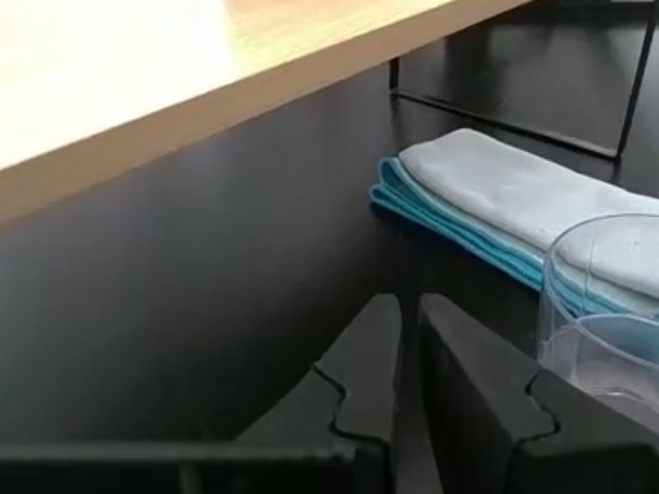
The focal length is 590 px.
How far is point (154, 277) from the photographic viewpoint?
12.94 inches

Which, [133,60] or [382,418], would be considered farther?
[133,60]

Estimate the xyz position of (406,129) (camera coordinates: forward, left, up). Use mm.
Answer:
(451, -60, 92)

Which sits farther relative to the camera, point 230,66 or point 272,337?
point 272,337

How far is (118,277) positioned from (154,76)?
19.7 centimetres

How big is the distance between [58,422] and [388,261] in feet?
0.569

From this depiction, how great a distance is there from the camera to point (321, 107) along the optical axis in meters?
0.497

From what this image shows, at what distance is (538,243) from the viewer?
300 mm

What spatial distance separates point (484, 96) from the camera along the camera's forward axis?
490 millimetres

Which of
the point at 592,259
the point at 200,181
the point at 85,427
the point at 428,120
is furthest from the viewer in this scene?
the point at 428,120

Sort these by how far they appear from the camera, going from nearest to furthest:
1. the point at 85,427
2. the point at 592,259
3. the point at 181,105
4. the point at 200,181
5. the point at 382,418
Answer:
the point at 382,418 → the point at 181,105 → the point at 85,427 → the point at 592,259 → the point at 200,181

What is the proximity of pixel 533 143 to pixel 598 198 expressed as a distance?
10.1 centimetres

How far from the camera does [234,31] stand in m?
0.188

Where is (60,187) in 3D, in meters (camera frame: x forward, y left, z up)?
(0.130, 0.059, 0.013)

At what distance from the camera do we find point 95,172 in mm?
134

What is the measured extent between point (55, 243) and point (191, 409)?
0.563ft

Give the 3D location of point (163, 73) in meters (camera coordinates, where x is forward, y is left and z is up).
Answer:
(0.160, 0.045, 0.048)

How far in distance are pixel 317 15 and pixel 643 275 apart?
7.31 inches

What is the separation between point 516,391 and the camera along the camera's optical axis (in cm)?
6.8

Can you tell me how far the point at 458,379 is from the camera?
0.259 feet

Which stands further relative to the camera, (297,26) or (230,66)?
(297,26)

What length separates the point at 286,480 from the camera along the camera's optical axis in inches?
1.43
